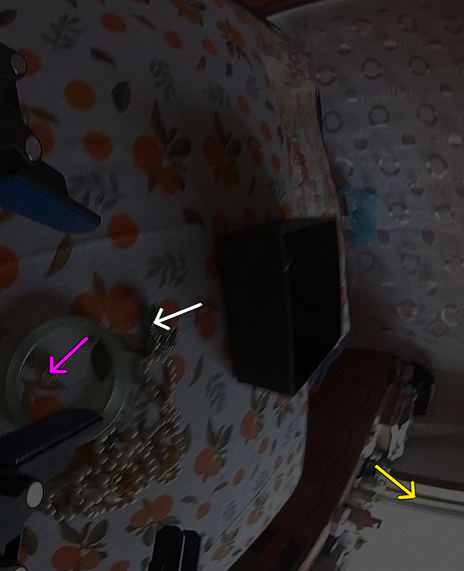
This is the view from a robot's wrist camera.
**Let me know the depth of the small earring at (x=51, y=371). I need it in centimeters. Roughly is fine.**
13

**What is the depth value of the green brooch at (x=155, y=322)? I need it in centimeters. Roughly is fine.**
18

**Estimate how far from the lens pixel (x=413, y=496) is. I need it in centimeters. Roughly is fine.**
144

